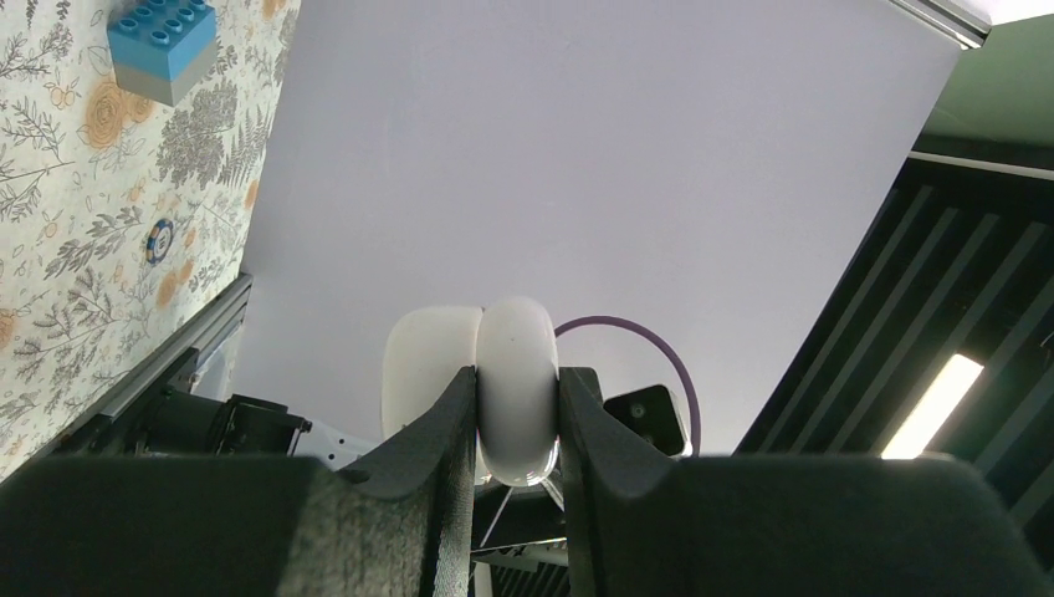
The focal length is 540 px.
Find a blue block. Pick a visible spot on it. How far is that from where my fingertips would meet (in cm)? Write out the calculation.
Where the fingertips would meet: at (521, 371), depth ≈ 14.9 cm
Blue block: at (163, 34), depth ≈ 31.1 cm
Ahead = object depth - fingertip depth = 31.1 - 14.9 = 16.2 cm
Right of the fingertips ≈ -21.4 cm
Down from the fingertips ≈ -17.8 cm
Distance = √(ahead² + right² + down²) = √(16.2² + (-21.4)² + (-17.8)²) = 32.2 cm
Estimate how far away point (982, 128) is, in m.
1.926
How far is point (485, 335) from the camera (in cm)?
14.5
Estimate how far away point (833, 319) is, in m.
2.262
